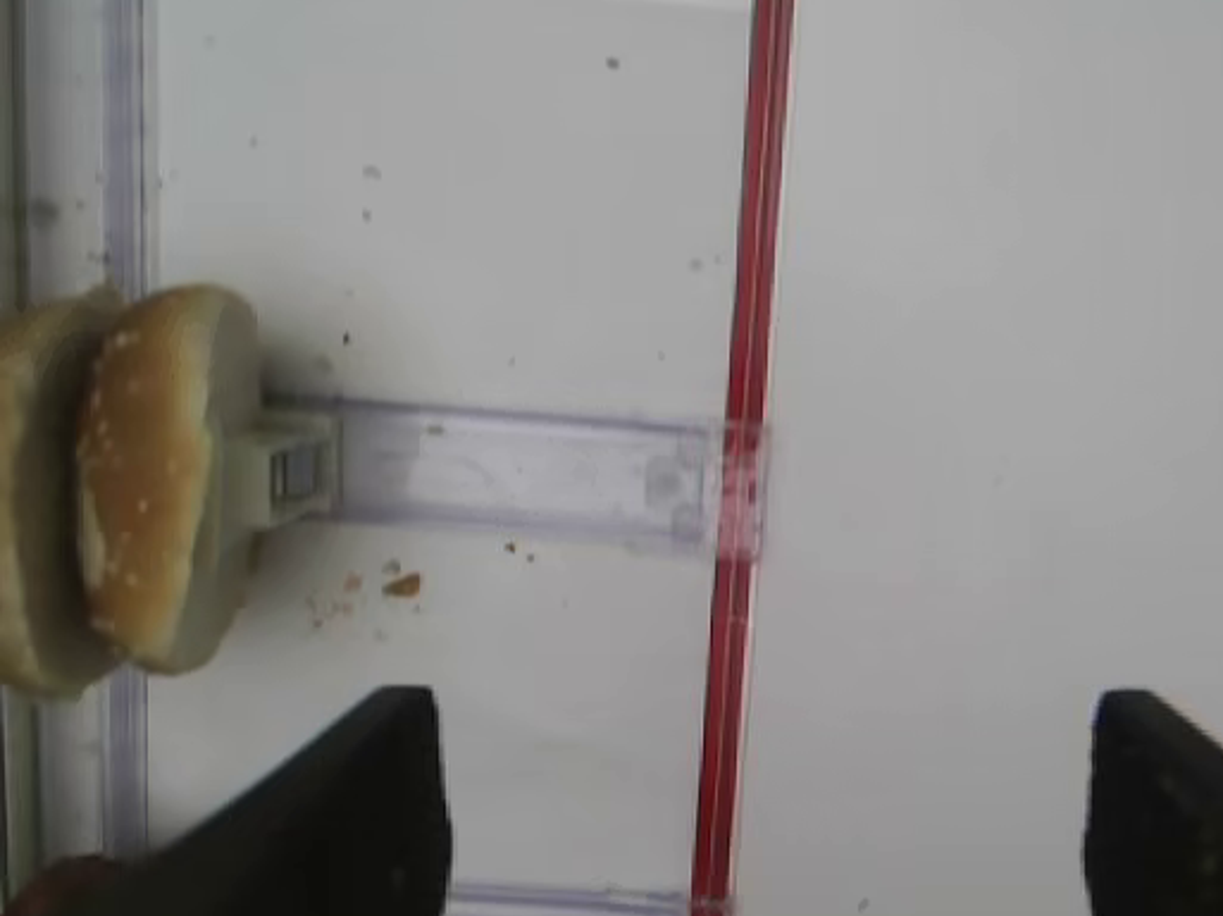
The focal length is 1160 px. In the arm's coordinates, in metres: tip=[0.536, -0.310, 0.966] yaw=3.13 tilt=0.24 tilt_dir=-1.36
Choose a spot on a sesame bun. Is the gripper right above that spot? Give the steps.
Sesame bun: pixel (56, 654)
Where the gripper would land: (802, 473)
Error right in the image: about -0.152 m
Error up in the image: about -0.027 m
Image right, in the arm's axes = (cos(yaw), sin(yaw)) = (cos(3.13), sin(3.13)) = (-1.000, 0.012)
Image up, in the arm's axes = (-sin(yaw), cos(yaw)) = (-0.012, -1.000)
Move = error right * image right + error up * image up = -0.152 * (-1.000, 0.012) + (-0.027) * (-0.012, -1.000) = (0.152, 0.025) m
Target = tip + move = (0.536, -0.310) + (0.152, 0.025) = (0.688, -0.285) m
Distance to move = sqrt(0.152^2 + 0.025^2) = 0.154 m
Lined up (within 0.02 m)? 0.154 >= 0.02, so no
